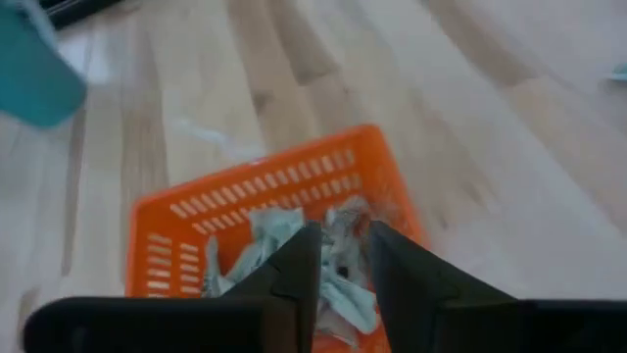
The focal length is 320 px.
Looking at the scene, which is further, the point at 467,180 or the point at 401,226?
the point at 467,180

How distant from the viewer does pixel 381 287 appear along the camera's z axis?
3.51 inches

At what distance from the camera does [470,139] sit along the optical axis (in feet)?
0.715

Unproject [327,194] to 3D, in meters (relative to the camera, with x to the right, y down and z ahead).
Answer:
(0.009, 0.011, 0.212)

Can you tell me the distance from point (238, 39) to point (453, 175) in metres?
0.255

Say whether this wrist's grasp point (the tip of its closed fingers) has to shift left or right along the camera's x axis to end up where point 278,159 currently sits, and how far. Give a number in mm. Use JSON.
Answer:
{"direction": "left", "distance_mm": 30}

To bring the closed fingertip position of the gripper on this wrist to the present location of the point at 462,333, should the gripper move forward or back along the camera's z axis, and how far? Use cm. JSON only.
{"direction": "back", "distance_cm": 5.8}

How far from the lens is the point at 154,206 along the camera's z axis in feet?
0.623

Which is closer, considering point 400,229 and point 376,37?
point 400,229

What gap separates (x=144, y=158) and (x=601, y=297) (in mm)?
335

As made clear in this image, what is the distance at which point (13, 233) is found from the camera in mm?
282

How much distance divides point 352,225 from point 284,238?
43mm

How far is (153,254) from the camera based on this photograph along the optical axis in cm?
18.6

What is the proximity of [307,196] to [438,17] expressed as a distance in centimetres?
20.4

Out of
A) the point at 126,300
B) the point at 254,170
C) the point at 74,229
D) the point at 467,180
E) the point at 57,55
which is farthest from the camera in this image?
the point at 57,55

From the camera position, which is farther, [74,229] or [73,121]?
[73,121]

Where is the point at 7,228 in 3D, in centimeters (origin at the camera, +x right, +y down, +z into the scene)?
(-27.9, 4.6, 28.7)

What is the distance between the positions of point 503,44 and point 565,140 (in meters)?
0.094

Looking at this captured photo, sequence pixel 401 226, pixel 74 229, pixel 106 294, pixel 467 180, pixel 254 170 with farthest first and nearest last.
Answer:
pixel 74 229 → pixel 106 294 → pixel 467 180 → pixel 254 170 → pixel 401 226

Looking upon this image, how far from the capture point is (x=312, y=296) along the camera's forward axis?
7.7 centimetres

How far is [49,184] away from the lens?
0.985ft

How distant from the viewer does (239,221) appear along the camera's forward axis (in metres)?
0.218

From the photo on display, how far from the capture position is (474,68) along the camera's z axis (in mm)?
244

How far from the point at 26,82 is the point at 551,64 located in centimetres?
45.6

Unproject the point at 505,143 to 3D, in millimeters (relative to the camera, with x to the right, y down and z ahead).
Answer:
(128, -23, 211)

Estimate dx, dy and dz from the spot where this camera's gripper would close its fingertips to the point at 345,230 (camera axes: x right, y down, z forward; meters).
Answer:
(0.009, 0.013, 0.084)

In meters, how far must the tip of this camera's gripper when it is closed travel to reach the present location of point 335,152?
0.081
